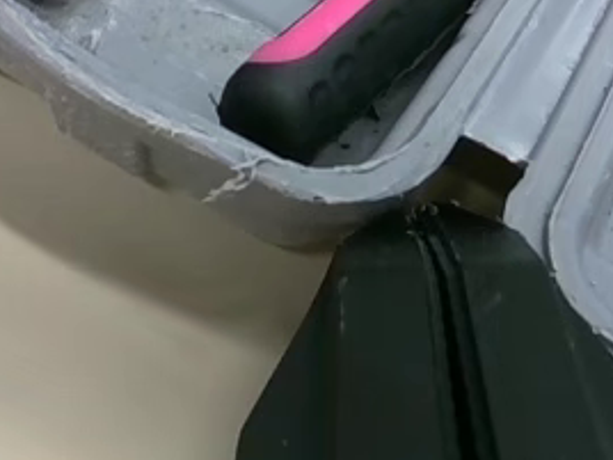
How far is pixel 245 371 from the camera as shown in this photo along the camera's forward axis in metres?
0.102

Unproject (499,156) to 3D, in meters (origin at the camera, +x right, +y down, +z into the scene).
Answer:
(0.020, -0.008, 0.092)

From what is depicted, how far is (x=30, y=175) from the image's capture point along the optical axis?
109mm

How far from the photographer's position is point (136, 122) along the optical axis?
0.087m

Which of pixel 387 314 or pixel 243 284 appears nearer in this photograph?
pixel 387 314

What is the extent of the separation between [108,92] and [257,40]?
0.108 ft

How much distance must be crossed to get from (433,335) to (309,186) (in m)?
0.020

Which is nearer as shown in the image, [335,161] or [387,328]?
[387,328]

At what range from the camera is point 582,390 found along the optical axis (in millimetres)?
66

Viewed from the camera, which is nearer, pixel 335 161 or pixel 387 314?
pixel 387 314

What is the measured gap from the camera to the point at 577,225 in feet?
0.290

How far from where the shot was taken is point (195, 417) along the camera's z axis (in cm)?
10.1

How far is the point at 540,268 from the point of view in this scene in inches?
3.10

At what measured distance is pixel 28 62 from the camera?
9.2 cm

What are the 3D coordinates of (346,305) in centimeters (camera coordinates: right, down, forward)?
(0.3, 0.6, 7.7)

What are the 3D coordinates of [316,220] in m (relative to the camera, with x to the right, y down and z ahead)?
(0.001, -0.001, 0.089)

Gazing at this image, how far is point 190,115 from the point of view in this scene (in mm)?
88

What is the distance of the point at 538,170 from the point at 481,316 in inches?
1.04
